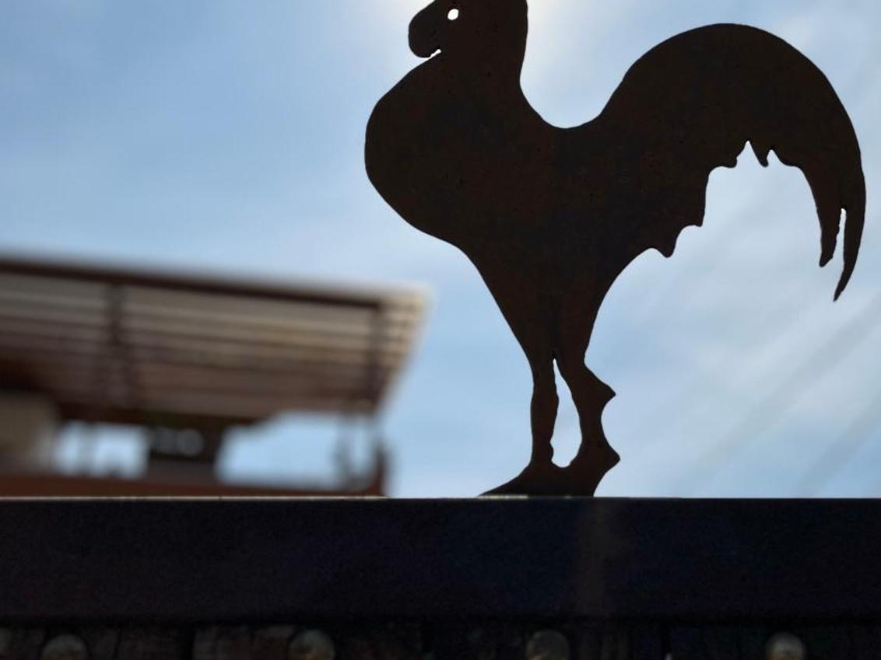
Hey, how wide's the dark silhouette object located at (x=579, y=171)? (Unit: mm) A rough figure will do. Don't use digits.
two hundred ten millimetres

